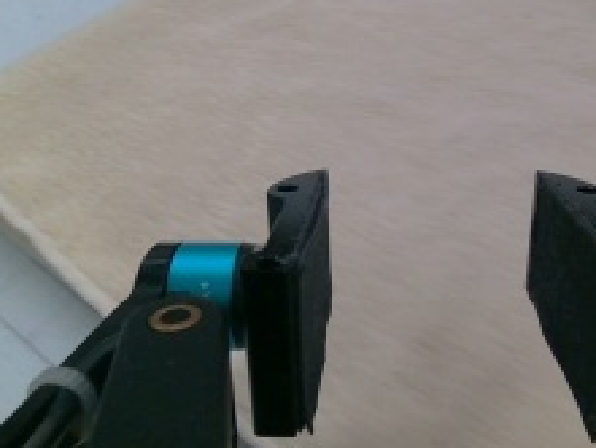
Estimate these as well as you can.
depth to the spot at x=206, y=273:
3.2 inches
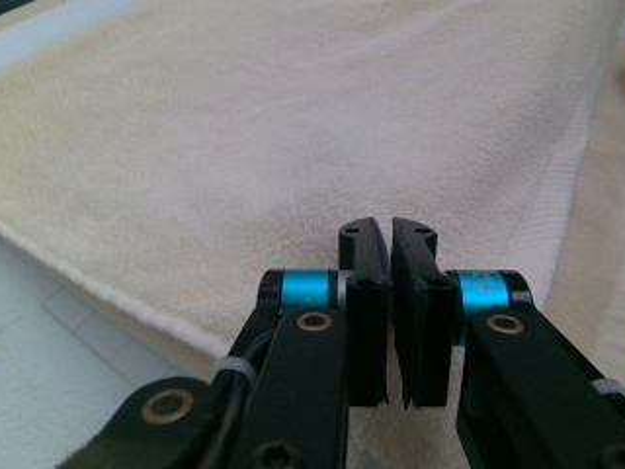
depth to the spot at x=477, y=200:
8.2 inches
